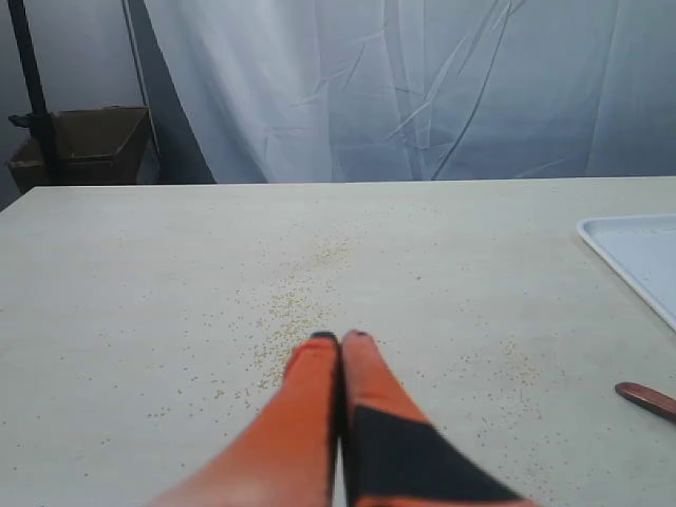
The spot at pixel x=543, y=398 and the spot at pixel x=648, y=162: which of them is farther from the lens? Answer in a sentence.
In this photo, of the spot at pixel x=543, y=398 and the spot at pixel x=648, y=162, the more distant one is the spot at pixel x=648, y=162.
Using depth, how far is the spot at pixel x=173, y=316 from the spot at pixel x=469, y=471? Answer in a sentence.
The segment joining the spot at pixel x=173, y=316 and the spot at pixel x=469, y=471 has a length of 43.1 cm.
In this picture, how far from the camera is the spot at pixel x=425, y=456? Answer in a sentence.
Along the camera's viewing axis, the spot at pixel x=425, y=456 is 7.1 cm out.
